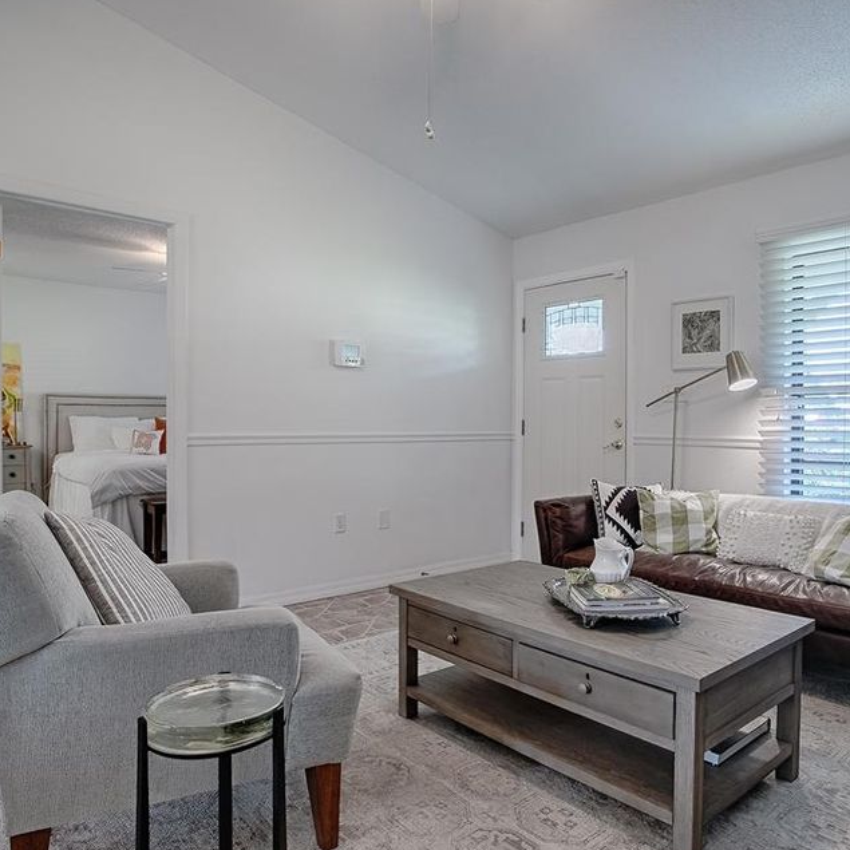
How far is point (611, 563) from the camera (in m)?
2.305
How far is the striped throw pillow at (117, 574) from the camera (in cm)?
175.8
